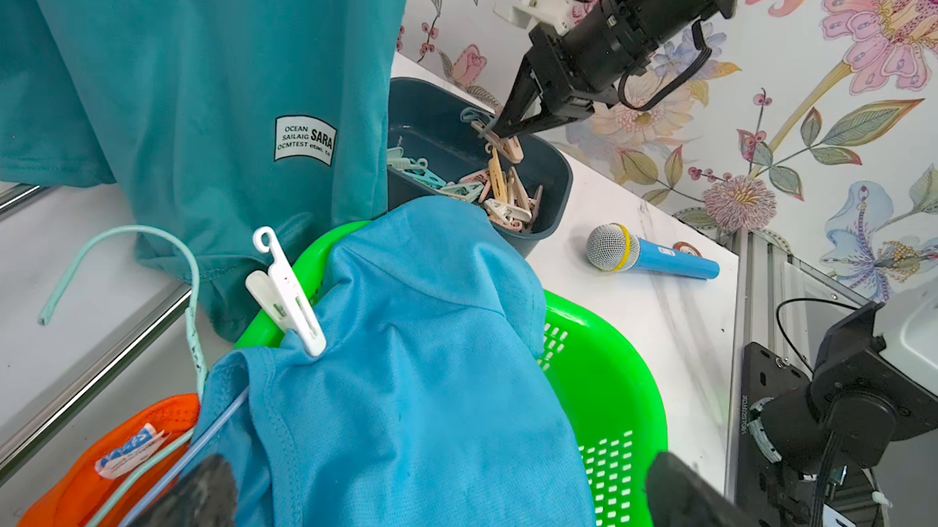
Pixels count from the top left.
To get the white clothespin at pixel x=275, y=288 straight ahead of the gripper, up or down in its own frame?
Down.

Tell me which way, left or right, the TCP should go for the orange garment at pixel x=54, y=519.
Left.

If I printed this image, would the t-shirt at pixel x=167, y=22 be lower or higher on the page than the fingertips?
Higher.

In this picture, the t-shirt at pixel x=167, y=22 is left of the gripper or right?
Left.

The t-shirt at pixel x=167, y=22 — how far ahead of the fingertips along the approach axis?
Roughly 22.6 cm.

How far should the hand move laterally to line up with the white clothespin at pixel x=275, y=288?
9.2 cm to the left.

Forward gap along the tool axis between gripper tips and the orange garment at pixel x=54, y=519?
Roughly 3.5 cm.

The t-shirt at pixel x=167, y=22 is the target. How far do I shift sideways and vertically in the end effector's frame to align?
17.0 cm to the left, 8.4 cm up.

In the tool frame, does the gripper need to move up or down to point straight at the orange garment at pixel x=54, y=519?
Down.

